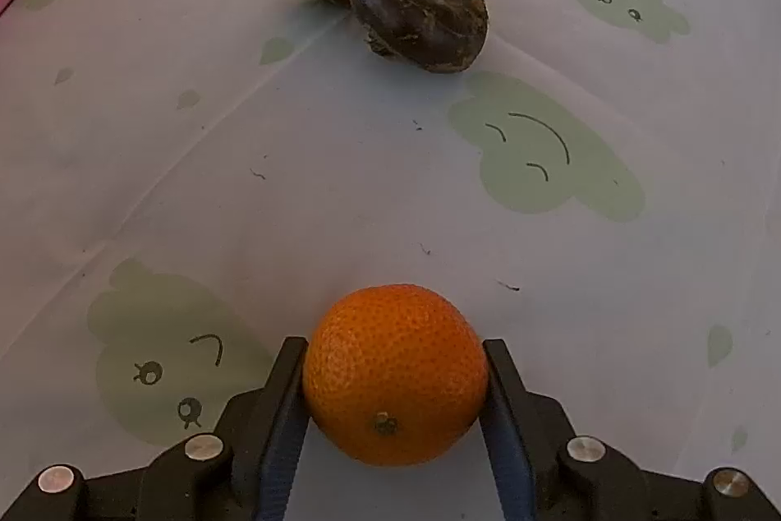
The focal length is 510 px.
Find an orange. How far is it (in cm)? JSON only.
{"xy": [392, 365], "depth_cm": 9.2}
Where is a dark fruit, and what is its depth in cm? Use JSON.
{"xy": [415, 2], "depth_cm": 13.8}
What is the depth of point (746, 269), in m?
0.139
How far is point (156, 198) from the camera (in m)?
0.138
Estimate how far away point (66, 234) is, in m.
0.131
